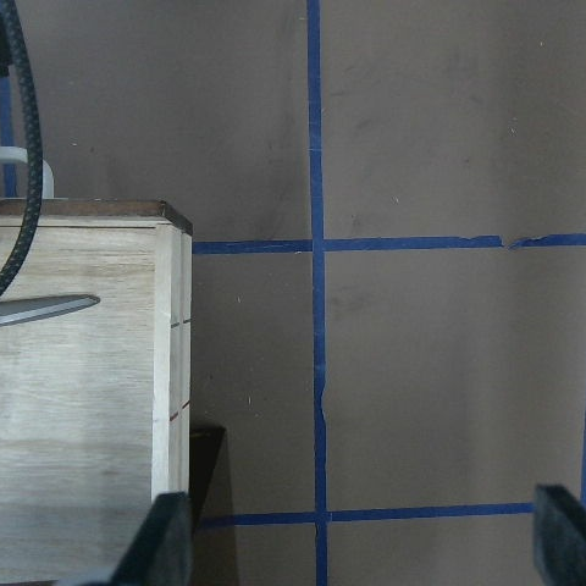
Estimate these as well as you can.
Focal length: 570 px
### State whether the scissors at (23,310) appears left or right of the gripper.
left

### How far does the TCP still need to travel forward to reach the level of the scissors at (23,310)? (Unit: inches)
7.6

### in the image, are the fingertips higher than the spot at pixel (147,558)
yes

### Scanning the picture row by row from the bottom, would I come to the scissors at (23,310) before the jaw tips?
no

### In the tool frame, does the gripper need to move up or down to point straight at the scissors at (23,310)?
up

